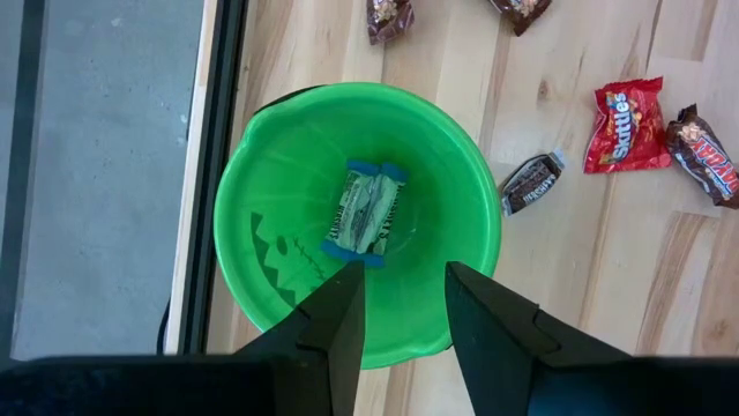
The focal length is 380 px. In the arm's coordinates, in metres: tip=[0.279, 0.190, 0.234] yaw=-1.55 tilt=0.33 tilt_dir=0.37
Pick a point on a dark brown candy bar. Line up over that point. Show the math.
Dark brown candy bar: at (535, 177)
Going straight down, the gripper lands at: (415, 223)
Offset right in the picture: about 0.103 m
Offset up in the picture: about 0.040 m
Picture right, in the arm's axes = (cos(yaw), sin(yaw)) = (cos(-1.55), sin(-1.55)) = (0.021, -1.000)
Picture up, in the arm's axes = (-sin(yaw), cos(yaw)) = (1.000, 0.021)
Move = offset right * picture right + offset up * picture up = 0.103 * (0.021, -1.000) + 0.040 * (1.000, 0.021) = (0.042, -0.102) m
New position = tip + move = (0.279, 0.190) + (0.042, -0.102) = (0.321, 0.088) m
Length of the move = sqrt(0.042^2 + (-0.102)^2) = 0.110 m
Already lined up (within 0.02 m)? 0.110 >= 0.02, so no
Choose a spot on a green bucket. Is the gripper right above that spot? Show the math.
Green bucket: at (365, 121)
Going straight down, the gripper lands at: (415, 223)
Offset right in the picture: about -0.031 m
Offset up in the picture: about 0.074 m
Picture right, in the arm's axes = (cos(yaw), sin(yaw)) = (cos(-1.55), sin(-1.55)) = (0.021, -1.000)
Picture up, in the arm's axes = (-sin(yaw), cos(yaw)) = (1.000, 0.021)
Move = offset right * picture right + offset up * picture up = -0.031 * (0.021, -1.000) + 0.074 * (1.000, 0.021) = (0.073, 0.033) m
New position = tip + move = (0.279, 0.190) + (0.073, 0.033) = (0.352, 0.223) m
Length of the move = sqrt(0.073^2 + 0.033^2) = 0.080 m
Lined up (within 0.02 m)? 0.080 >= 0.02, so no
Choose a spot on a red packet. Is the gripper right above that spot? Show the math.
Red packet: at (627, 148)
Going straight down, the gripper lands at: (415, 223)
Offset right in the picture: about 0.180 m
Offset up in the picture: about 0.064 m
Picture right, in the arm's axes = (cos(yaw), sin(yaw)) = (cos(-1.55), sin(-1.55)) = (0.021, -1.000)
Picture up, in the arm's axes = (-sin(yaw), cos(yaw)) = (1.000, 0.021)
Move = offset right * picture right + offset up * picture up = 0.180 * (0.021, -1.000) + 0.064 * (1.000, 0.021) = (0.068, -0.179) m
New position = tip + move = (0.279, 0.190) + (0.068, -0.179) = (0.347, 0.011) m
Length of the move = sqrt(0.068^2 + (-0.179)^2) = 0.191 m
Lined up (within 0.02 m)? 0.191 >= 0.02, so no
